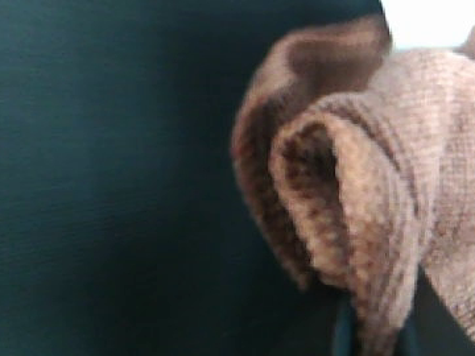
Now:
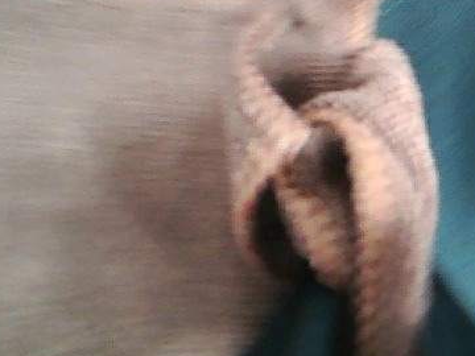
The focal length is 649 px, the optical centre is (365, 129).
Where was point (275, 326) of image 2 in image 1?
on the gripper
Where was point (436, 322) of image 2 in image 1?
on the gripper
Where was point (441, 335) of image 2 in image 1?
on the gripper
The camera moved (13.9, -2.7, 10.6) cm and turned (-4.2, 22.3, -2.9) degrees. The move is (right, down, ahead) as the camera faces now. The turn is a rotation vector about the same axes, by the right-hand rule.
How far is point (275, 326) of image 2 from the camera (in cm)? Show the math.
Same point in image 1: it moves with the camera, so can't triangulate
Estimated depth ≈ 8.9 cm
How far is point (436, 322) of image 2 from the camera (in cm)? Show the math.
Same point in image 1: it moves with the camera, so can't triangulate
Estimated depth ≈ 9.1 cm
